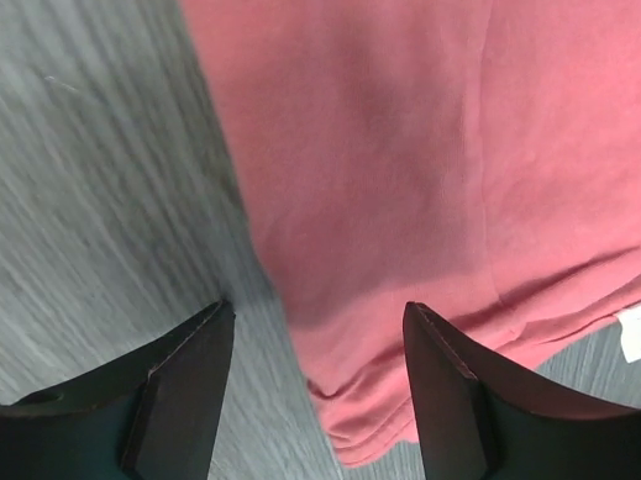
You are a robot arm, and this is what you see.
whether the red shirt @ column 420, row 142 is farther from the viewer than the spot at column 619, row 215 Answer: no
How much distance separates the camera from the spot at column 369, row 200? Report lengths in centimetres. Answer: 13.6 centimetres
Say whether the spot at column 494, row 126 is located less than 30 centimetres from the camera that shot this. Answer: yes
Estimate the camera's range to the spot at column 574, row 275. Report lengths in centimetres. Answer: 17.7 centimetres
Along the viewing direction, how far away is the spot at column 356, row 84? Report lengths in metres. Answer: 0.118 metres
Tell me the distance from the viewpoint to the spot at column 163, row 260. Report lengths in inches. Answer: 5.4 inches
